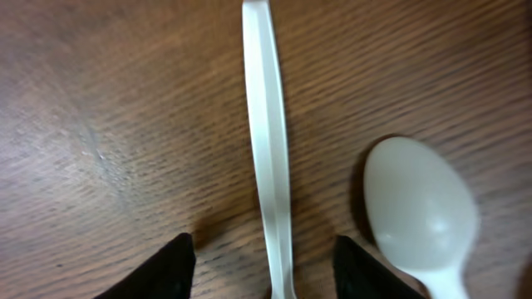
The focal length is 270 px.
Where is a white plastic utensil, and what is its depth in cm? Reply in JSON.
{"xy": [421, 208], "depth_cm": 9.1}
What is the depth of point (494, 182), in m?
0.09
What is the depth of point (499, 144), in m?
0.09
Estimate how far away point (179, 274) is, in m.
0.08
